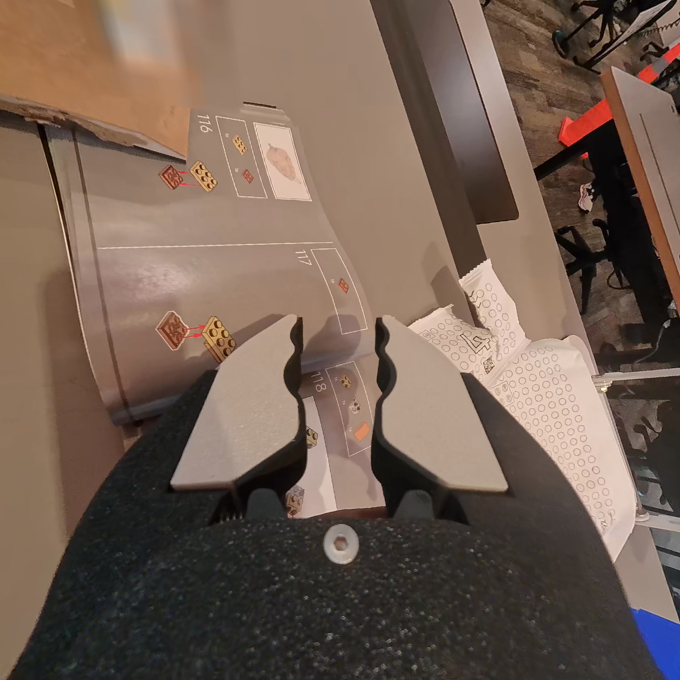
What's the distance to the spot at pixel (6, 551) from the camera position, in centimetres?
About 11.2 cm from the camera.
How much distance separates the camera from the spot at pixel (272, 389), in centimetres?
Approximately 8.6 cm.
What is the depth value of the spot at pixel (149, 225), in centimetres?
It's roughly 14.0 cm from the lens.
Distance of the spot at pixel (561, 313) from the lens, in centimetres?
33.7 cm from the camera.
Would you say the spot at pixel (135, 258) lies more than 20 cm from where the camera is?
No.
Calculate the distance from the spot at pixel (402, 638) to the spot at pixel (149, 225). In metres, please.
0.169 m
